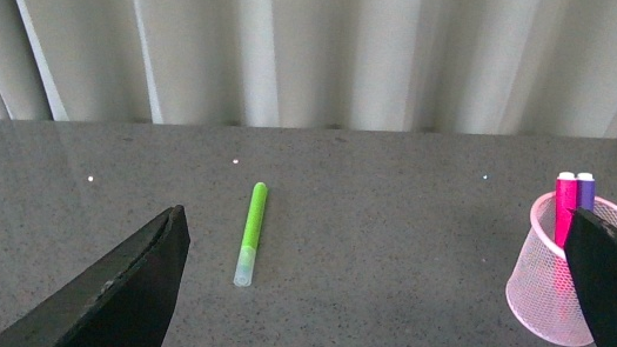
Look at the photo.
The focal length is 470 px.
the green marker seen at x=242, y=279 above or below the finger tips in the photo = below
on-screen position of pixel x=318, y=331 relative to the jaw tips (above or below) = below
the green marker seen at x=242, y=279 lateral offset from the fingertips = left by 88mm
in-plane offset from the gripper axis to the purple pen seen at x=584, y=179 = right by 184mm and down by 140mm
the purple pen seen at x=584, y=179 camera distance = 352mm
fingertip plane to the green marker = 224mm
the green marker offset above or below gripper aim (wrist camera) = down by 264mm
